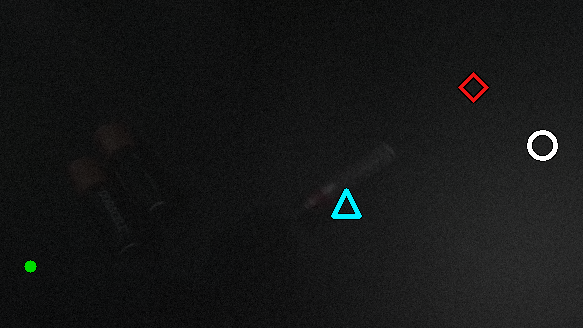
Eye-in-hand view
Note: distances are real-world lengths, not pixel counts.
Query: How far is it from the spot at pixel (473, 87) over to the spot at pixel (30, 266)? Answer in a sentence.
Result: It comes to 19.4 cm.
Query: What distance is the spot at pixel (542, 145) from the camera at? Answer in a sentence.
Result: Its depth is about 10.3 cm.
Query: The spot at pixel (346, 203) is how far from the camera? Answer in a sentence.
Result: It's 10.9 cm away.
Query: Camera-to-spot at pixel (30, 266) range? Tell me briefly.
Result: Around 12.2 cm.
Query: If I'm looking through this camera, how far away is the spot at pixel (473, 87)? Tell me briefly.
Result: About 11.5 cm.
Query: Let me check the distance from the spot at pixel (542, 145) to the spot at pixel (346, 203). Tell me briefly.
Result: Roughly 7.2 cm.
